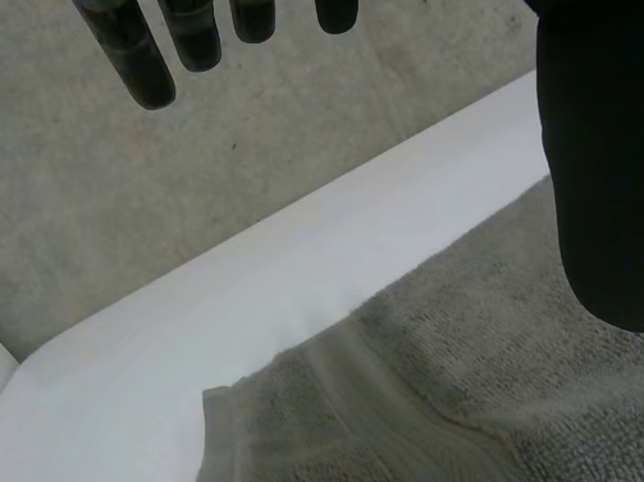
Is the spot at (505, 53) in front of the spot at (159, 320), as seen from the camera? Write 1 for yes and 0 for no.
0
Quick check: how far is the spot at (164, 194) from the spot at (23, 344)? Tell me briefly.
It's about 9.9 inches.
Tell which is farther away: the spot at (319, 228) or the spot at (246, 365). Tell me briefly.
The spot at (319, 228).
The spot at (480, 109): less than 59 inches from camera? Write 1 for yes and 0 for no.
1
